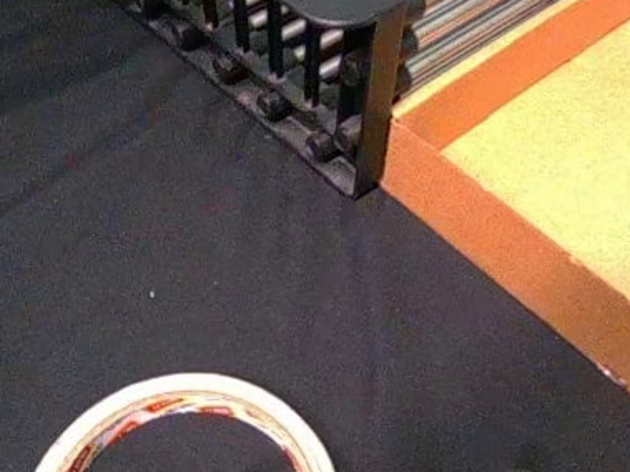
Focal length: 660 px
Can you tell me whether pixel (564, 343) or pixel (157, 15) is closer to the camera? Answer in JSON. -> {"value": "pixel (564, 343)"}
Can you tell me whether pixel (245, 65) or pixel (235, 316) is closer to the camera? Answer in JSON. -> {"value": "pixel (235, 316)"}
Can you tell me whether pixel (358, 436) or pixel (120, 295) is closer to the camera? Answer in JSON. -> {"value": "pixel (358, 436)"}
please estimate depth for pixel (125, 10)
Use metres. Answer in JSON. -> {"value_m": 0.343}
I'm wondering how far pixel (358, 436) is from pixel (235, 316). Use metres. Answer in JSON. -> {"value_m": 0.062}
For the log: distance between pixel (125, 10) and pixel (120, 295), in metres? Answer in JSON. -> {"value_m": 0.171}
